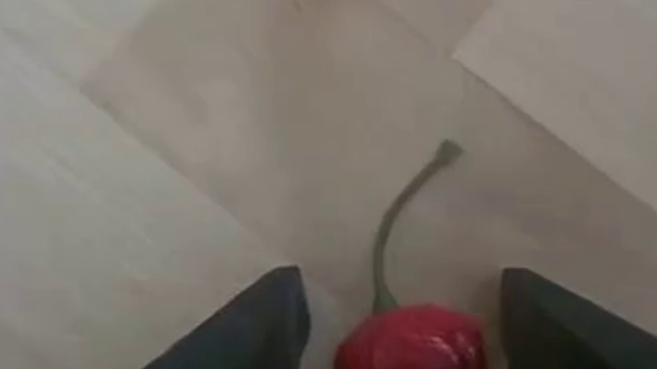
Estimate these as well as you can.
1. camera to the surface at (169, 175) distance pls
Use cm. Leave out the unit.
11.0
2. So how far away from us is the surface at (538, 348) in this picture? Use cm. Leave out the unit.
9.0
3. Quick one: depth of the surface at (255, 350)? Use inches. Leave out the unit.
2.9
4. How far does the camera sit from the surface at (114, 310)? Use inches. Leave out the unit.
4.1
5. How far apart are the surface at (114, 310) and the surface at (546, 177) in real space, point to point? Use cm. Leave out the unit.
7.8
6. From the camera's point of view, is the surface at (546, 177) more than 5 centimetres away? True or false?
true
